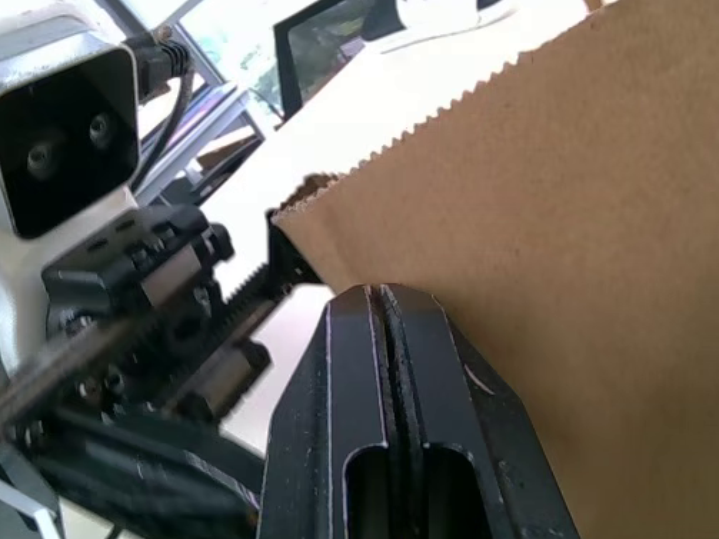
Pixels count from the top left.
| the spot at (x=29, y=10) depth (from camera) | 12 centimeters |
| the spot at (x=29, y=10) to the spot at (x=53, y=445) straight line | 9 centimeters |
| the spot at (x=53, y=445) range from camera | 11 centimeters |
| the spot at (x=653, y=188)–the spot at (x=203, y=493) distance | 8 centimeters |
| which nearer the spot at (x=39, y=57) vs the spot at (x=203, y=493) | the spot at (x=203, y=493) |
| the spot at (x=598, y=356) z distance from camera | 9 centimeters |
